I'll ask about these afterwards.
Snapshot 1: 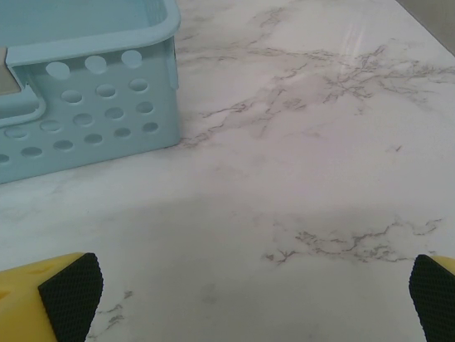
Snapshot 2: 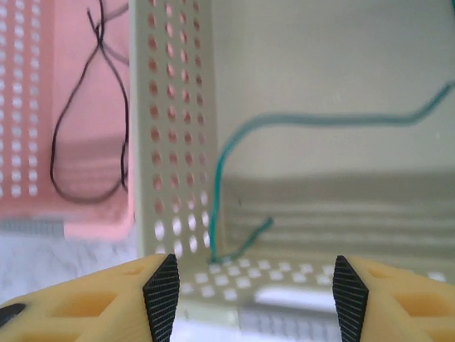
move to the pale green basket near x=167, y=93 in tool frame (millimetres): 60 to the left, then 7 up, then 146 forward
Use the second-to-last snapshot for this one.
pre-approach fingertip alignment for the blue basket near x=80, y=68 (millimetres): 70 to the left, then 44 up
